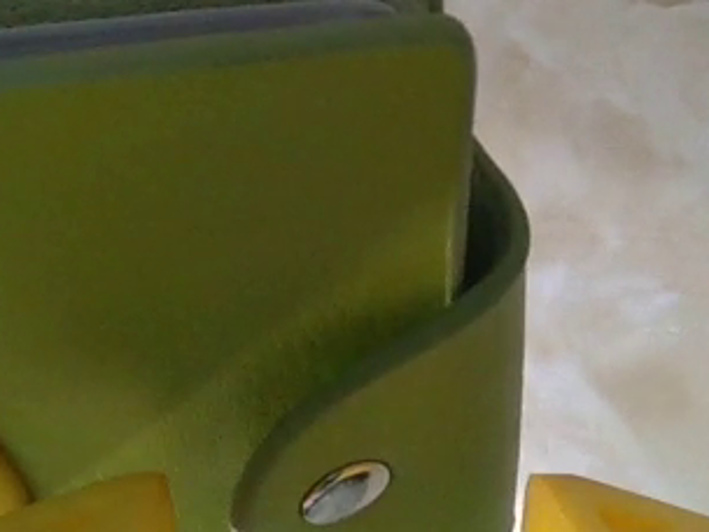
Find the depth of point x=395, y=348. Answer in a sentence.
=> Along the camera's viewing axis, point x=395, y=348 is 89mm out.
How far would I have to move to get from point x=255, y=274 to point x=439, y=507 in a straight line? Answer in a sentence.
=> From point x=255, y=274 to point x=439, y=507 it is 39mm.
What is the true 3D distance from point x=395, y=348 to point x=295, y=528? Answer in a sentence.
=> The estimated distance from point x=295, y=528 to point x=395, y=348 is 25mm.
